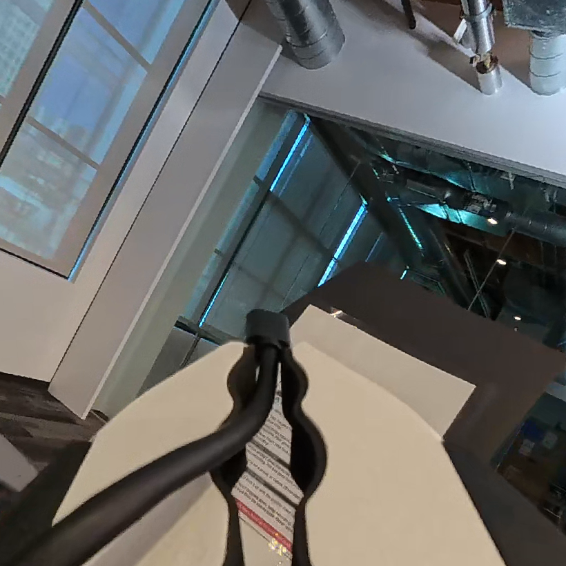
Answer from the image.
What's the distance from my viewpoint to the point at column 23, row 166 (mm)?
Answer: 3217
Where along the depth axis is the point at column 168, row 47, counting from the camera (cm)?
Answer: 373.2
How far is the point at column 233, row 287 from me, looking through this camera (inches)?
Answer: 198.4
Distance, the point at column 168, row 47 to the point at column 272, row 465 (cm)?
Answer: 364.1
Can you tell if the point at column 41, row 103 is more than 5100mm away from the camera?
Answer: No
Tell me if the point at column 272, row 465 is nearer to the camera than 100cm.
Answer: Yes
